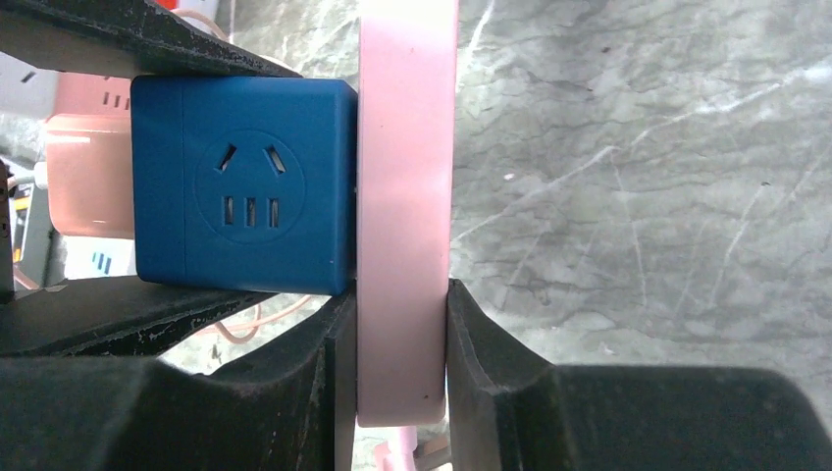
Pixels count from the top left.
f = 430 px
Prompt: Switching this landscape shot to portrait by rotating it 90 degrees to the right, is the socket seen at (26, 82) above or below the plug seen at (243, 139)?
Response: Above

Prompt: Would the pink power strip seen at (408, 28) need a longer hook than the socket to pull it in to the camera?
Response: No

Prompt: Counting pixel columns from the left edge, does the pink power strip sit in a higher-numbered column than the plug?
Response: Yes

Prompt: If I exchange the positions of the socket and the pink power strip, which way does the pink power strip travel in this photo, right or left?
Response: Left

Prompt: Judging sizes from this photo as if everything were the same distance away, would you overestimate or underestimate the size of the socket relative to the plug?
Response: Underestimate

